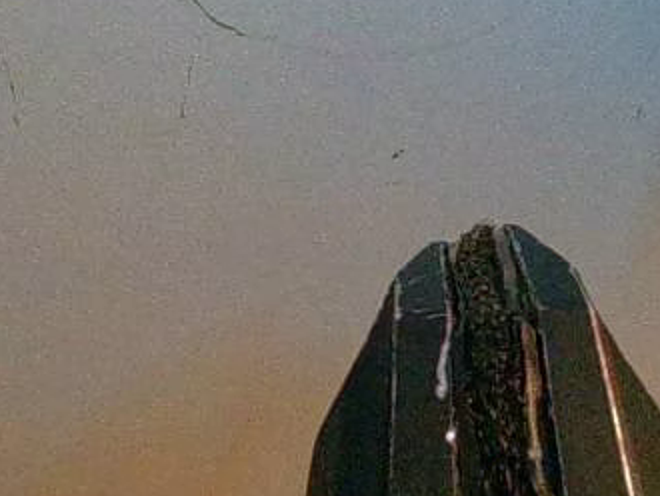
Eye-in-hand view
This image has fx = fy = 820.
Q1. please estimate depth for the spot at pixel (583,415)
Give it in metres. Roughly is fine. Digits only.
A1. 0.07

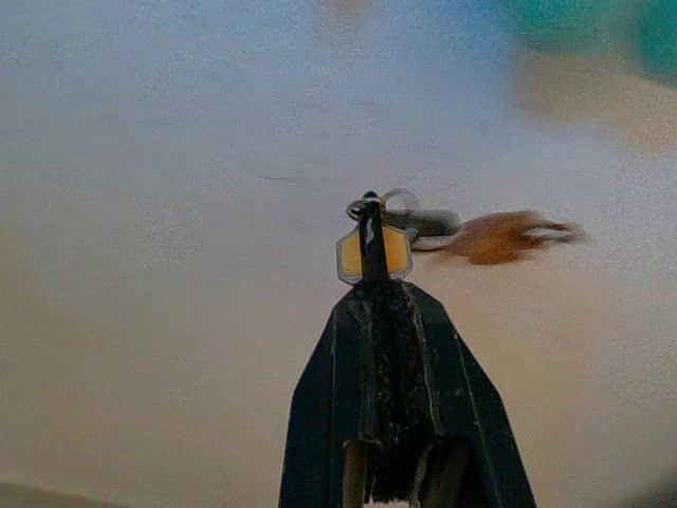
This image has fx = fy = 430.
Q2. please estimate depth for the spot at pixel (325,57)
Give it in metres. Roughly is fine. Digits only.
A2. 0.16

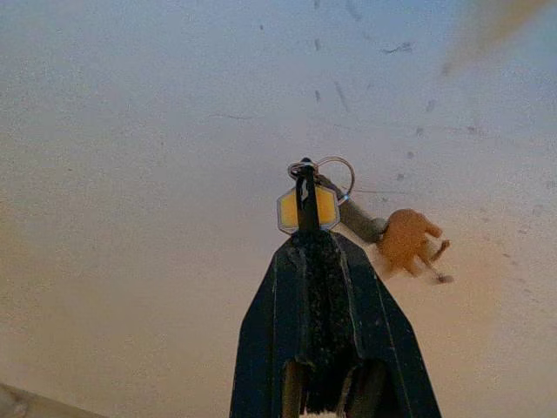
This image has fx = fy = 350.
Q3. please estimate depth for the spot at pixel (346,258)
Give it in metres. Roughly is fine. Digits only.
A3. 0.09

